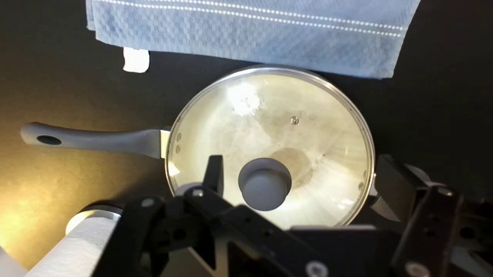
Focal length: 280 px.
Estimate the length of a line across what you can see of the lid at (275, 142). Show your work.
True size ≈ 15.2 cm
Endpoints: (258, 194), (300, 71)
Size in the image = √((300 - 258)² + (194 - 71)²) = 130 px
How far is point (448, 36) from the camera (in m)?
0.348
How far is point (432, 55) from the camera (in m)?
0.359
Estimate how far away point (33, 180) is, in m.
0.514
